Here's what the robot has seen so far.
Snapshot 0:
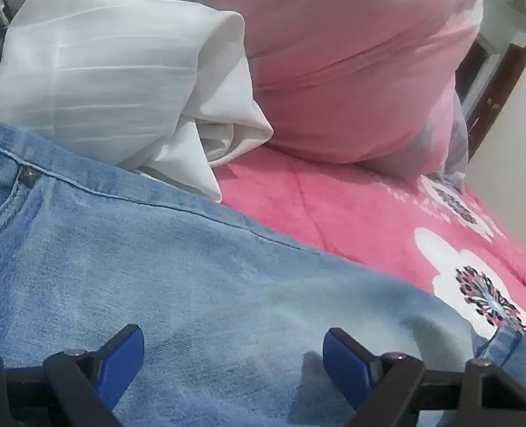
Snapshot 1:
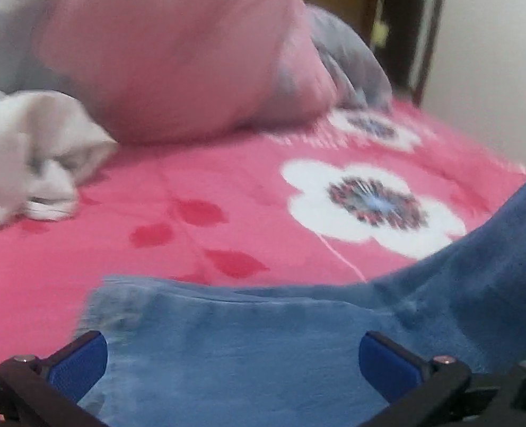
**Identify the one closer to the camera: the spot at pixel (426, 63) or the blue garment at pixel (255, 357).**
The blue garment at pixel (255, 357).

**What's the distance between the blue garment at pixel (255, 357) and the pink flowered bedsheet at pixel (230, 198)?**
Roughly 9.6 inches.

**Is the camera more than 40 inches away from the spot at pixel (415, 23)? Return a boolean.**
True

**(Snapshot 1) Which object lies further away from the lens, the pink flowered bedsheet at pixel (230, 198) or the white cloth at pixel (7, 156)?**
The pink flowered bedsheet.

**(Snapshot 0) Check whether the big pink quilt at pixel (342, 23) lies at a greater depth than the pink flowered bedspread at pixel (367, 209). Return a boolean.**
False

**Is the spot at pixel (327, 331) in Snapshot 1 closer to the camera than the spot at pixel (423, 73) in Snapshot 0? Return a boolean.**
True

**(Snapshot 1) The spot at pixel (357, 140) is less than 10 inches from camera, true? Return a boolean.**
False

